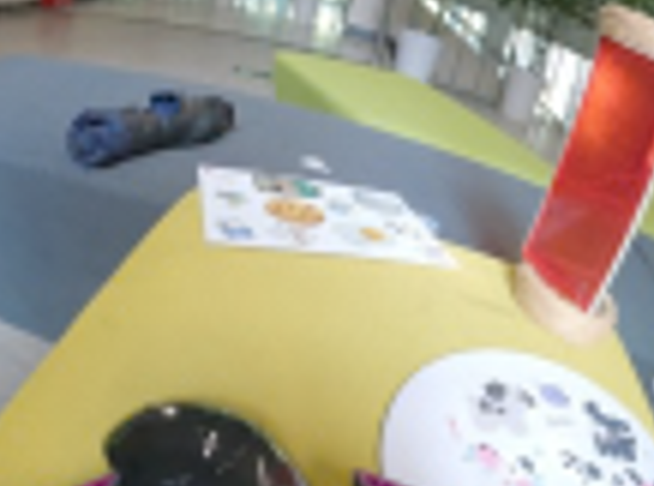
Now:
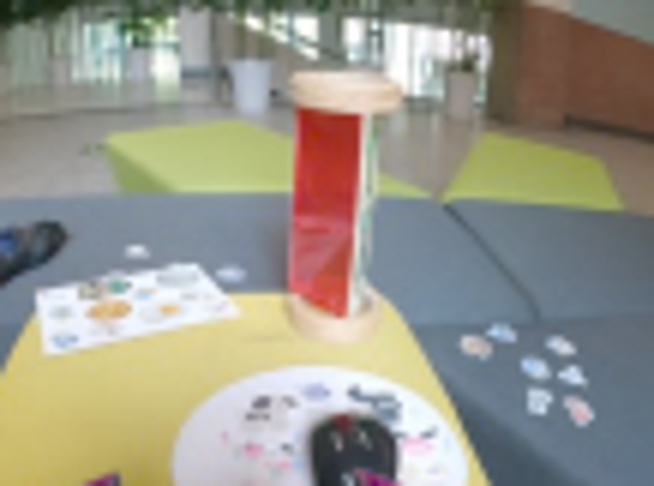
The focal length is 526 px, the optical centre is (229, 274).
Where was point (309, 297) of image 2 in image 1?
[546, 273]
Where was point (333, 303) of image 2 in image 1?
[579, 290]
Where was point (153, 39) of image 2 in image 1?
out of view
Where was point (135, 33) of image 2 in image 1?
out of view
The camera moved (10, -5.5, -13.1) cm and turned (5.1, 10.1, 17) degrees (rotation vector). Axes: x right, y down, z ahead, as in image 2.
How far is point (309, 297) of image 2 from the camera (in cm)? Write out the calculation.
Match in image 1: (546, 273)
Lens distortion: too large to triangulate
Depth by eye ≈ 53.7 cm
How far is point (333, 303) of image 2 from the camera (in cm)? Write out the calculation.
Match in image 1: (579, 290)
Lens distortion: too large to triangulate
Depth by eye ≈ 51.4 cm
